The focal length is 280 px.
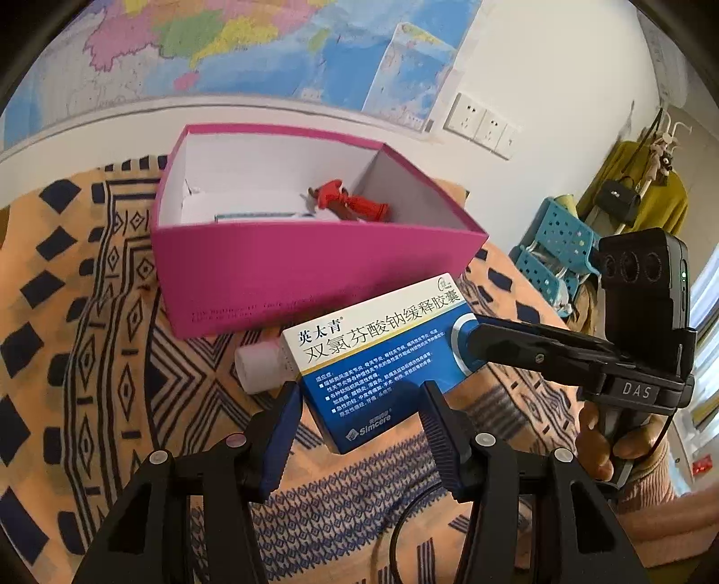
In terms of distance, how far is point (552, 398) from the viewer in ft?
0.913

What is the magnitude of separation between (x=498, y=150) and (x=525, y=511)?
0.689 meters

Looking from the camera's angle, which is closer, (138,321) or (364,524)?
(364,524)

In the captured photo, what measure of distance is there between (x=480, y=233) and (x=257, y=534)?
31.2cm

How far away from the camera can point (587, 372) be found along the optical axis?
0.321 feet

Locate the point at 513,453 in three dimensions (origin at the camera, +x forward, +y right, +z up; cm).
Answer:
(6.8, 4.7, -4.2)

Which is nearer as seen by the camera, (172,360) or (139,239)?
(172,360)

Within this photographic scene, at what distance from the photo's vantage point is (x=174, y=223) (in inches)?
8.62

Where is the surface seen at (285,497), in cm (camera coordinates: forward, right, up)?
(14.4, -4.8, -11.4)

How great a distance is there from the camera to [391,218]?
38.8cm

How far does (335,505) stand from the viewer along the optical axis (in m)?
0.147

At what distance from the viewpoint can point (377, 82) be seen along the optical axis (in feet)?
1.055

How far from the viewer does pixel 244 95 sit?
26.5 centimetres

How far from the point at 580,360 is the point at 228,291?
21.4cm

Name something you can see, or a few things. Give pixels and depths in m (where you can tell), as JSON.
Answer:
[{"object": "red toy hammer", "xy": [350, 202], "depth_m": 0.372}, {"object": "pink box", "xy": [292, 269], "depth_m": 0.185}, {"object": "map", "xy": [224, 45]}, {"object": "patterned orange cloth", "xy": [90, 359]}]

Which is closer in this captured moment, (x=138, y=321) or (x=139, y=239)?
(x=138, y=321)

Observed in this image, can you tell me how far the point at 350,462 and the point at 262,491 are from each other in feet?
0.403

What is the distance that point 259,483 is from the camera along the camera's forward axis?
0.206 feet
